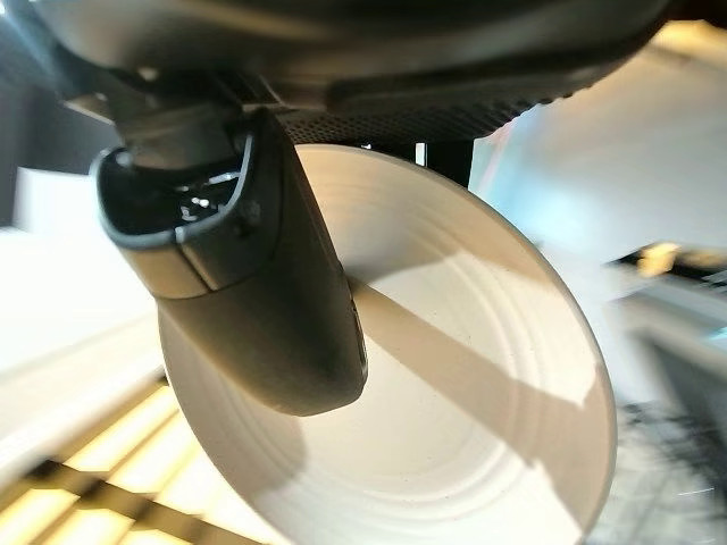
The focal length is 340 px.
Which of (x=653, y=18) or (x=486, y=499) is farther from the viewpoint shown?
(x=486, y=499)

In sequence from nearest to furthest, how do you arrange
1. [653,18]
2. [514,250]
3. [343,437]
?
1. [653,18]
2. [514,250]
3. [343,437]

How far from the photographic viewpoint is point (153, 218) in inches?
2.15

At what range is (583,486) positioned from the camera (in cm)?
9.7

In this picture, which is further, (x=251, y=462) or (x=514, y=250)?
(x=251, y=462)

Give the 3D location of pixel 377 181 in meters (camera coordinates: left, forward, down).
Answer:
(-0.005, 0.112, -0.034)

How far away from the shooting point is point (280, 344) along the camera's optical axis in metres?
0.071

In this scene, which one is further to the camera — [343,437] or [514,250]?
[343,437]

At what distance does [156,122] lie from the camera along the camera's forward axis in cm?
5.0

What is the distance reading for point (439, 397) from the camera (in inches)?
5.14

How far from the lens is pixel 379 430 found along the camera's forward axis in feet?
0.491

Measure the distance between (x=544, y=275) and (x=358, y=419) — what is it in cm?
9.9

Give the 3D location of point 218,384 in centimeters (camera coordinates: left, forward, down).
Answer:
(7.3, 17.5, 5.1)

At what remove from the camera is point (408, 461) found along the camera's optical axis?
0.145m

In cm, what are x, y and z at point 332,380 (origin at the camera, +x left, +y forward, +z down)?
(0.8, 8.8, 2.5)

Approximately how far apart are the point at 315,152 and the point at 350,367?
0.225 ft

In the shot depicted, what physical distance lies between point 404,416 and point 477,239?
79 millimetres

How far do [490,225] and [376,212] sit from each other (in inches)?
1.49

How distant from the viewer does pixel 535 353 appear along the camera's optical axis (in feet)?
0.364

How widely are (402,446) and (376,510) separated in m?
0.036

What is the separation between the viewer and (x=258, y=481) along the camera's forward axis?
171mm

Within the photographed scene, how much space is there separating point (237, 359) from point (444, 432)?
0.093 meters

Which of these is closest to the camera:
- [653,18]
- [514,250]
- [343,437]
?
[653,18]
